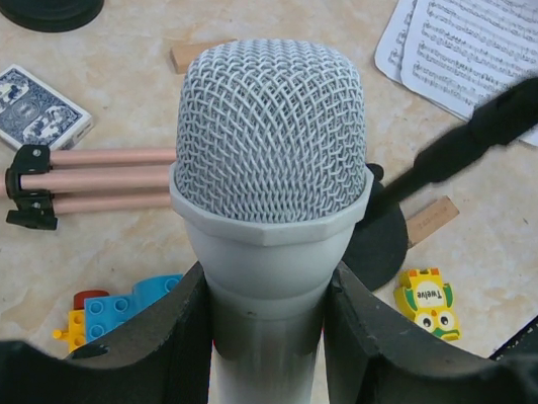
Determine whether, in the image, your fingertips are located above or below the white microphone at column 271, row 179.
below
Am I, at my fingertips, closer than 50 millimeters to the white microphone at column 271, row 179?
no
